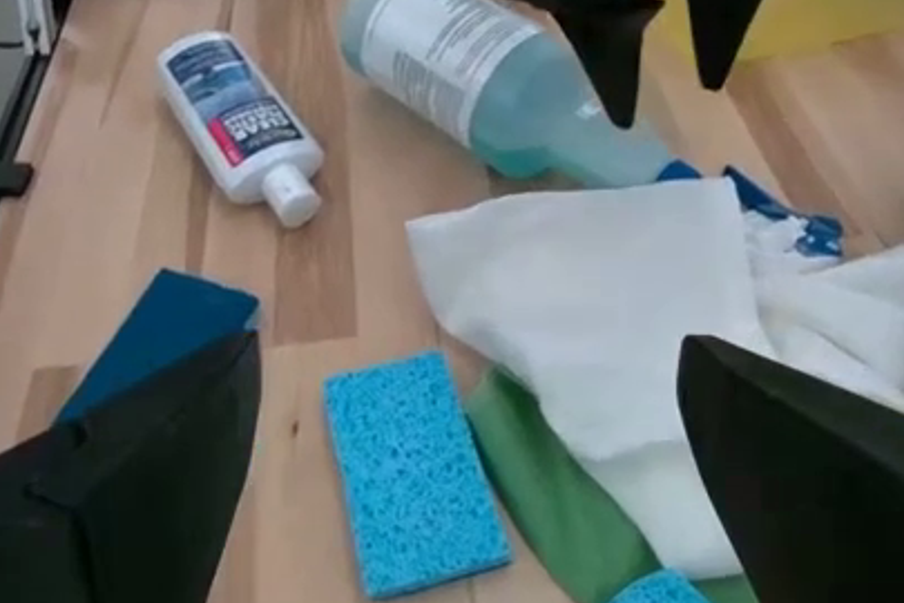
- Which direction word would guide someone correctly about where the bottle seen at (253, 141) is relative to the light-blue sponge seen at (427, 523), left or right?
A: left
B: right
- A
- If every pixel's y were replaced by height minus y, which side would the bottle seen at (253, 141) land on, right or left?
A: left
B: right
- A
